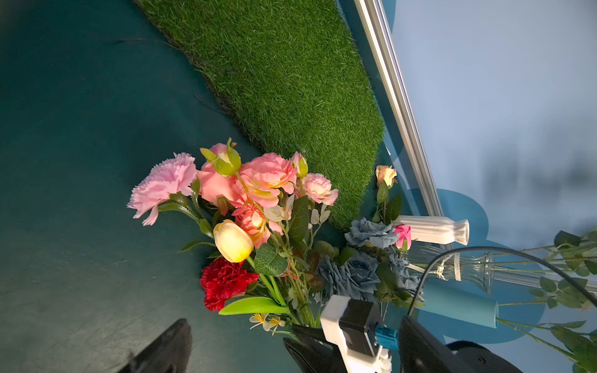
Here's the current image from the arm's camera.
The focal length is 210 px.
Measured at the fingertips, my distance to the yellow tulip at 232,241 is 12 cm.
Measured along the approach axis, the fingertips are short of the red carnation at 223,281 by 10 cm.
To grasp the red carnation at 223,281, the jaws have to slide left.
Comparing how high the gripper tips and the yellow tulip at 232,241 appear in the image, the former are lower.
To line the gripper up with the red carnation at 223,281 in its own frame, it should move 8 cm to the left and 8 cm down.
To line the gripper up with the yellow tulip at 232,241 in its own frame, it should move 6 cm to the left and 4 cm down.
